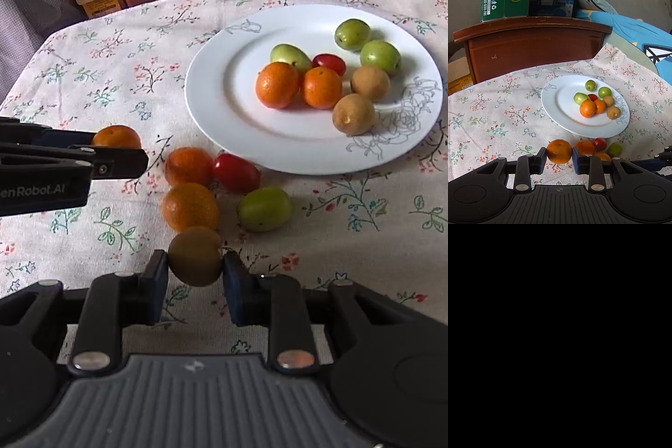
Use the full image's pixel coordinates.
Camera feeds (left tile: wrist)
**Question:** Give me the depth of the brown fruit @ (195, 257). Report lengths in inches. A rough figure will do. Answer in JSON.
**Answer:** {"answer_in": 5}

